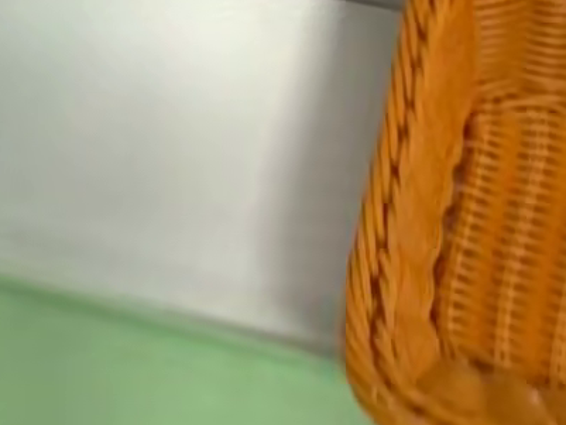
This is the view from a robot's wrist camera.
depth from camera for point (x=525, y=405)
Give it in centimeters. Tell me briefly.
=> Measured from the camera, point (x=525, y=405) is 35 cm away.
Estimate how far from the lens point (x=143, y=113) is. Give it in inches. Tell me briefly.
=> The camera is separated from point (x=143, y=113) by 16 in.
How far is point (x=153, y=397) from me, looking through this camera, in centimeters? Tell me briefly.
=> Point (x=153, y=397) is at a depth of 37 cm.
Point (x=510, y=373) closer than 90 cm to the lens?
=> Yes
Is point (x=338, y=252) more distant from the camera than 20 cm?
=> Yes
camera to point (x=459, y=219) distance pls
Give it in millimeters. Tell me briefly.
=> The camera is separated from point (x=459, y=219) by 393 mm.
